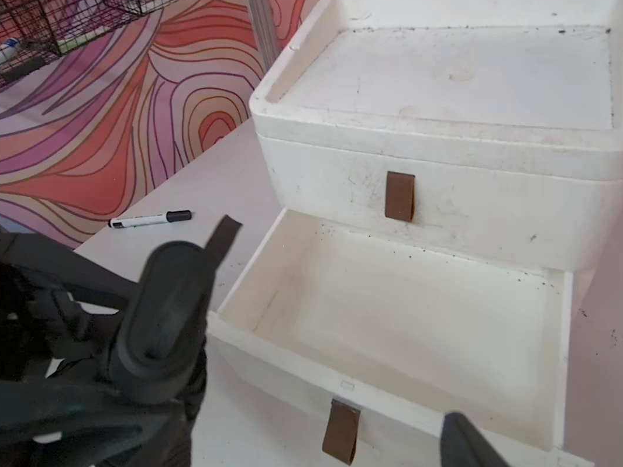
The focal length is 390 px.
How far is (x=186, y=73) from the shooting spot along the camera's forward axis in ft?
2.500

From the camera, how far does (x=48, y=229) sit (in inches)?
26.76

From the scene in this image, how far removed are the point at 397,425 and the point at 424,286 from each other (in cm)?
14.8

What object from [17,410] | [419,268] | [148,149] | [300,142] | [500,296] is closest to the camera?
[17,410]

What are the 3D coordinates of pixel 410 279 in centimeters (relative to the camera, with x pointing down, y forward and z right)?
(4.0, 37.9, 9.6)

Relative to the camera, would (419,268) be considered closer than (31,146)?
Yes

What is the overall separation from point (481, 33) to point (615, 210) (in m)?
0.198

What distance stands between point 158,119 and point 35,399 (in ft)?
2.297

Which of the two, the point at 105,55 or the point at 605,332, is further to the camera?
the point at 105,55

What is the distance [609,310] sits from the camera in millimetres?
411

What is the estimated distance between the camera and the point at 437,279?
1.221 ft

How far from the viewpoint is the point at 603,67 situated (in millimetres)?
275

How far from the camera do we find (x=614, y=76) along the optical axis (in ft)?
0.831

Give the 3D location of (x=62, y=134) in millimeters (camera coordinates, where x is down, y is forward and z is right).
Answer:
(-153, 643, -405)

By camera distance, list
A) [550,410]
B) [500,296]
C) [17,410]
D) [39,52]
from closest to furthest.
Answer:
[17,410] → [550,410] → [500,296] → [39,52]

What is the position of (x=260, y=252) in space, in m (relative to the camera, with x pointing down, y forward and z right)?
(0.015, 0.359, -0.046)

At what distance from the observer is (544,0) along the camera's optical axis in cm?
32.5

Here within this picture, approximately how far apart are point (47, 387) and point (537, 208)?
268 mm

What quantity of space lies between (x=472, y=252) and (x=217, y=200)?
0.467m

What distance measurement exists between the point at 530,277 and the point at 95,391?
0.337 metres

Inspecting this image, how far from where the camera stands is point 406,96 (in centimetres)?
30.4

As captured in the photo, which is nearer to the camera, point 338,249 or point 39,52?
point 338,249

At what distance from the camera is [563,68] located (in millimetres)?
285
